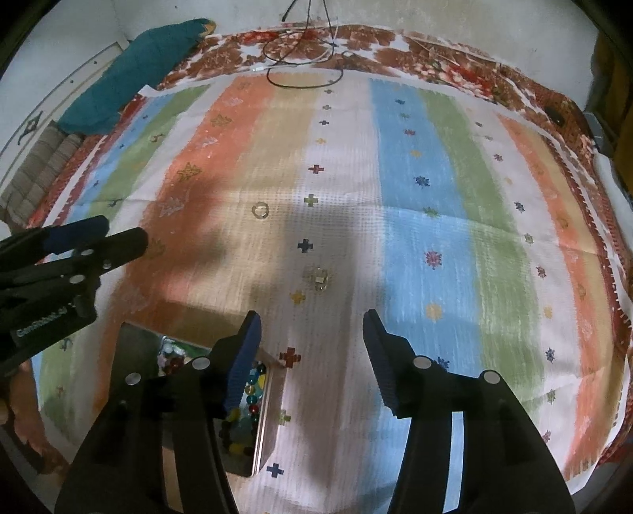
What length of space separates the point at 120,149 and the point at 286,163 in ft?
1.374

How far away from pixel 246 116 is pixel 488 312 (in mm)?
471

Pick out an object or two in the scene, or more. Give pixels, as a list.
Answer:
- floral bed cover (435, 59)

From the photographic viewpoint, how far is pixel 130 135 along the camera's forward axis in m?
0.393

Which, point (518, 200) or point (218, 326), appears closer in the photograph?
point (218, 326)

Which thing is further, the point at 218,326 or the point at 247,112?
the point at 247,112

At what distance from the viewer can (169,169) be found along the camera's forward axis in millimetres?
319

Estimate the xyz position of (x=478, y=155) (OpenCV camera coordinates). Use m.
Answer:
(0.288, -0.183, 0.329)

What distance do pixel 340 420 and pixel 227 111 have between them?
50.4cm

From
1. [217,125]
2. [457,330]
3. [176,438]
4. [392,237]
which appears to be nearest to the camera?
[176,438]

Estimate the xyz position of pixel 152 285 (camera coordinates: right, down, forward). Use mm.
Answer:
(-189, 31, 234)

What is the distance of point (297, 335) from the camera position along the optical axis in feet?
0.715

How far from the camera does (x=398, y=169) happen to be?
11.93 inches

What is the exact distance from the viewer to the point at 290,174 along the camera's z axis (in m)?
0.300

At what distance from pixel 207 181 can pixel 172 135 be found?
187 mm

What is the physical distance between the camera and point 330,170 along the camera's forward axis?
0.991 feet

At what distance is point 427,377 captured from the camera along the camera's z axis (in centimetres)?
6.9

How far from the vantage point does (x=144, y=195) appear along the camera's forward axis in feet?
0.973
